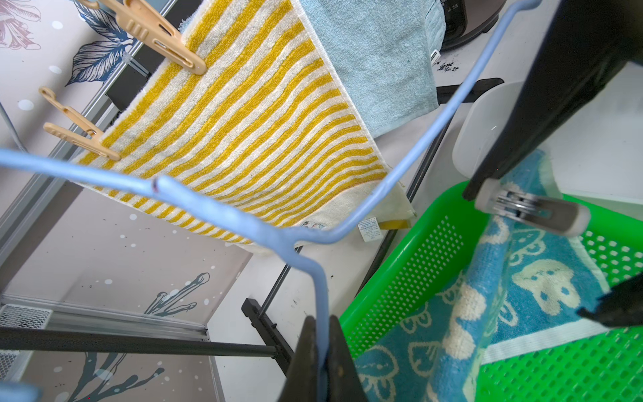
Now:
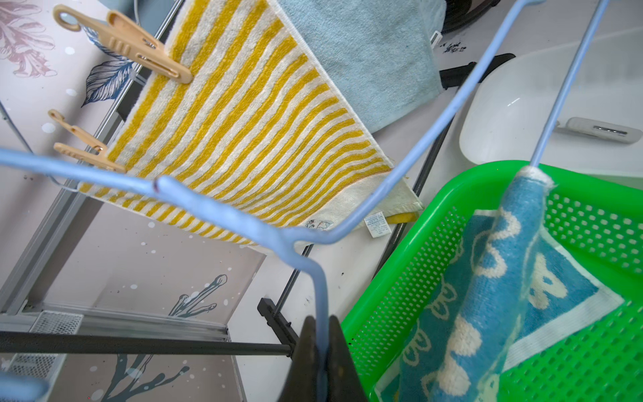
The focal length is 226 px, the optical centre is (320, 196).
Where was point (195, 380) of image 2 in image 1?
[170, 382]
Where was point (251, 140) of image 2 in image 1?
[257, 137]
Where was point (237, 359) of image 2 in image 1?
[216, 360]
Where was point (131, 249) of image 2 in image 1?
[109, 241]
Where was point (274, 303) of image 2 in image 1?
[260, 303]
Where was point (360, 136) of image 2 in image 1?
[364, 143]
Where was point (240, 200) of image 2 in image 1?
[238, 197]
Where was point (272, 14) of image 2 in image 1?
[295, 16]
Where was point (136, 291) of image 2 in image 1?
[110, 287]
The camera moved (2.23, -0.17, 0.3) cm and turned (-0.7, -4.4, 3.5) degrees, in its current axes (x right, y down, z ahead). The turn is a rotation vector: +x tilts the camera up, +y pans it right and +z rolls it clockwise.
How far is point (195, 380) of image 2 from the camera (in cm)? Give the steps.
Same point in image 1: (170, 382)
Lens distortion: small, but non-square pixels can throw off triangulation
Depth by eye ≈ 53.3 cm
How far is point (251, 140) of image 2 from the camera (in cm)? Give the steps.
Same point in image 1: (257, 137)
Lens distortion: small
Without the rotation = (257, 137) rotated by (0.7, 4.4, -3.5) degrees = (272, 139)
Parallax in x = 272 − 251 = 21 px
Pixels from centre = 272 − 320 = -48 px
Depth = (focal length × move right − pixels from centre × move ahead) / parallax = (226 × 2.23 − (-48) × 0.3) / 21 = (503.98 − (-14.4)) / 21 = 518.38 / 21 = 24.7 cm
